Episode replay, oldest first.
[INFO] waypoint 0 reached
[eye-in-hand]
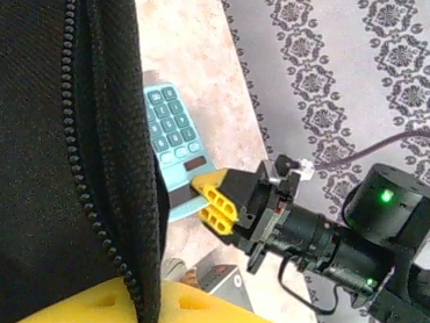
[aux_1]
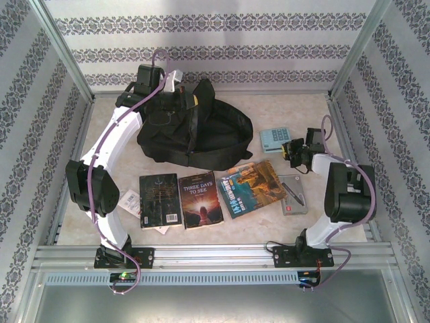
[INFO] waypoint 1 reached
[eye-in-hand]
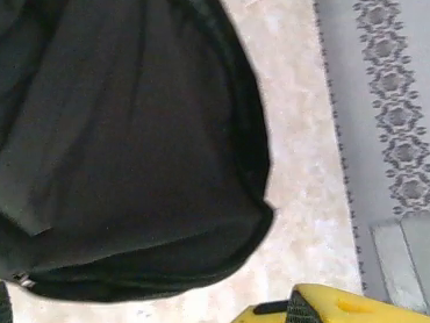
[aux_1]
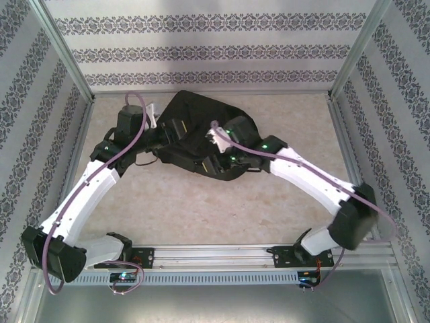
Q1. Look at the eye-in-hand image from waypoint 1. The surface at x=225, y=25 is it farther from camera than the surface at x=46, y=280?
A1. Yes.

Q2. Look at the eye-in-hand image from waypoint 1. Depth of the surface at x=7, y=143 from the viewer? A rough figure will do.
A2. ~21 cm.

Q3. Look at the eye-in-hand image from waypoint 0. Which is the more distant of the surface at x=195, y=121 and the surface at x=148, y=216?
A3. The surface at x=195, y=121.

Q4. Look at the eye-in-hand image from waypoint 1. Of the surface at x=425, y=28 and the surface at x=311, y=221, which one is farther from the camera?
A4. The surface at x=425, y=28.

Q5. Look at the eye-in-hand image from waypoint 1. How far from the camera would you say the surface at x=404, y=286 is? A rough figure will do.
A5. ~14 cm.

